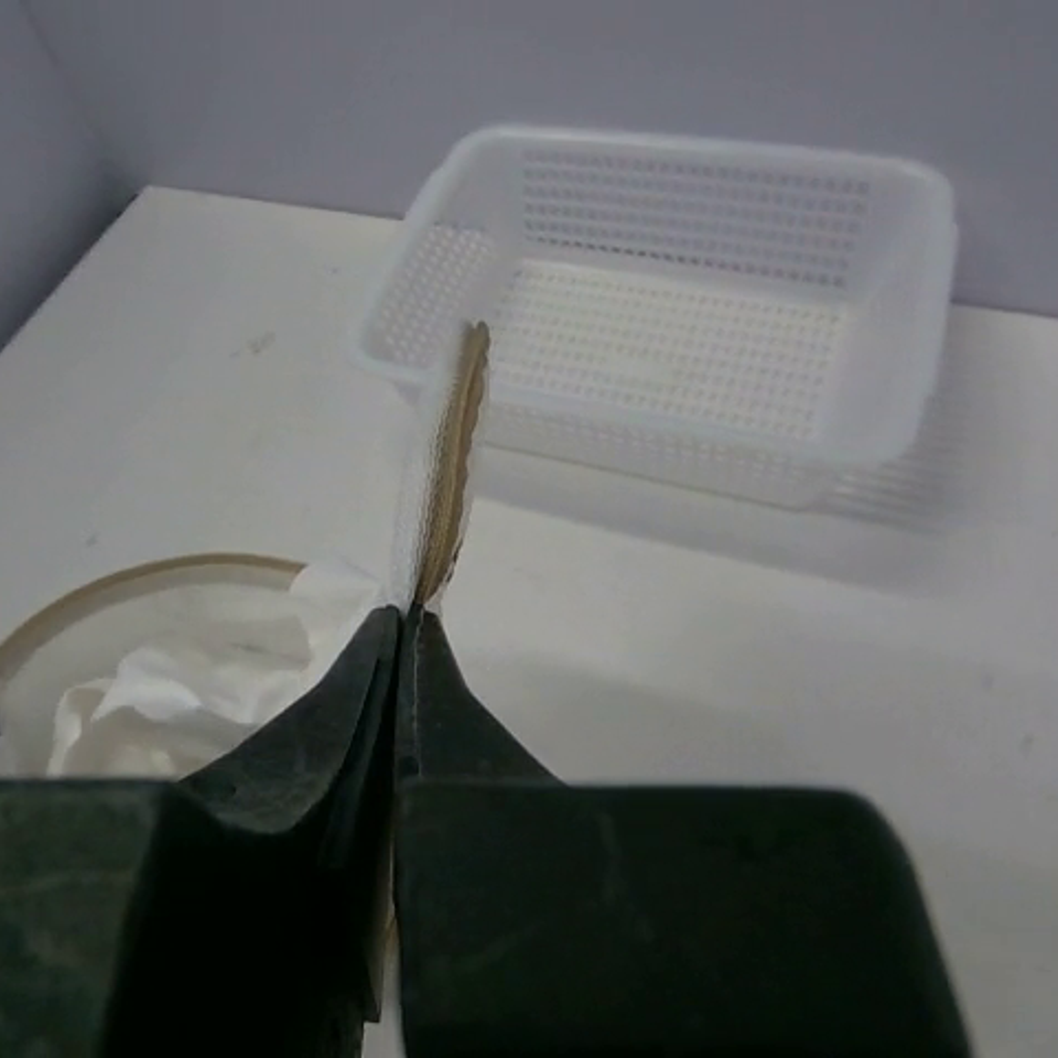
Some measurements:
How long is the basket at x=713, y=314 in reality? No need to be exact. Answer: 14 in.
